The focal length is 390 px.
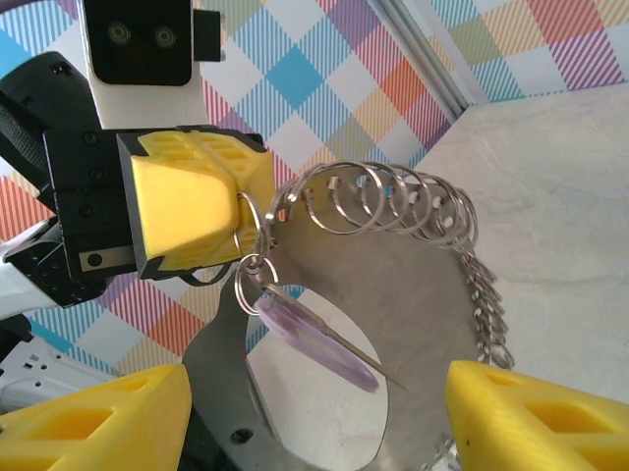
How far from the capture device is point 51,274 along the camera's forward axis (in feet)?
0.901

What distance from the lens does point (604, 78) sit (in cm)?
58.1

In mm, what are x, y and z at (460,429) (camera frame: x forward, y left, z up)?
(85, -34, -43)

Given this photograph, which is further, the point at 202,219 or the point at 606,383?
the point at 606,383

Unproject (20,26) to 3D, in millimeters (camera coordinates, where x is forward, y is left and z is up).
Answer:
(593, 448, 327)

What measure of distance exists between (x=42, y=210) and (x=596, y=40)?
90.4 centimetres

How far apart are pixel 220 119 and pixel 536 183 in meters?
0.535

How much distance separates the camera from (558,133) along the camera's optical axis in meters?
0.570

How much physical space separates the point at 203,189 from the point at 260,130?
66.1cm

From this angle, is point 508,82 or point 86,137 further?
point 508,82

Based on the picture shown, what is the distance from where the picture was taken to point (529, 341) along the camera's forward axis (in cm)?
38.8

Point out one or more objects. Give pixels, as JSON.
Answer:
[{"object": "keyring", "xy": [318, 343]}]

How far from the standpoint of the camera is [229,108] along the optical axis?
71.8 cm

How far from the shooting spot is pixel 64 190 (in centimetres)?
15.9

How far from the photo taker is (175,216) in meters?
0.121

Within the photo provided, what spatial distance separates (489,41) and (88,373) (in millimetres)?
812

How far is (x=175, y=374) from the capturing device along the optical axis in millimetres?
86

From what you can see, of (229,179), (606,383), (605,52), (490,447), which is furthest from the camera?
(605,52)
